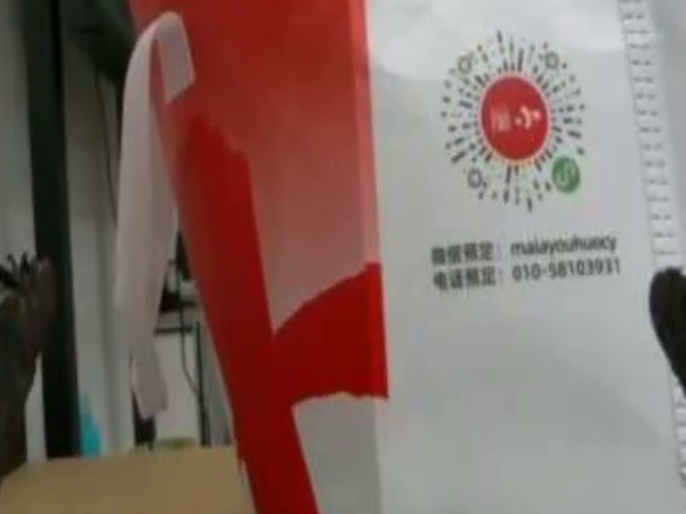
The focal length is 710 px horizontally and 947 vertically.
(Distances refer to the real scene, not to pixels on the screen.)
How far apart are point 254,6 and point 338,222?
74 millimetres

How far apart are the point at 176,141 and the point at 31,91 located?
0.79 metres

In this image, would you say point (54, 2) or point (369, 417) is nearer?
point (369, 417)

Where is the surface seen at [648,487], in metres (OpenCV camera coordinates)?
(0.093, 0.053, 0.223)

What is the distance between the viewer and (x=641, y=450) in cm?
22.3

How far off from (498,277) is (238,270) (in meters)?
0.10

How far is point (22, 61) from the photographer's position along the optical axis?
108.5 cm

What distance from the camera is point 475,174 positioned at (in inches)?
9.12

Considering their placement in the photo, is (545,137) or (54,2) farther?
(54,2)

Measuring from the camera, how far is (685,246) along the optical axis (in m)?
0.23

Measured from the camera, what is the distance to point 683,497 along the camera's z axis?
223mm

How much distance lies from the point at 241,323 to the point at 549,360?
0.365 ft

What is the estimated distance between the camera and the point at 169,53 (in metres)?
0.29

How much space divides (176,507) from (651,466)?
500 millimetres

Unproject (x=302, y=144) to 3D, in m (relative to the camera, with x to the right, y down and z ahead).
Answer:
(-0.015, -0.029, 0.247)

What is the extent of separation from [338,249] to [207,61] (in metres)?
0.09

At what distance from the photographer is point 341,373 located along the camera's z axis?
0.765 feet

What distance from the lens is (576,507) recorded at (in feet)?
0.73

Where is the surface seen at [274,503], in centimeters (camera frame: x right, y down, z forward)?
(-2.5, 6.8, 25.6)

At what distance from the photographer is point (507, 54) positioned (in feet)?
0.79
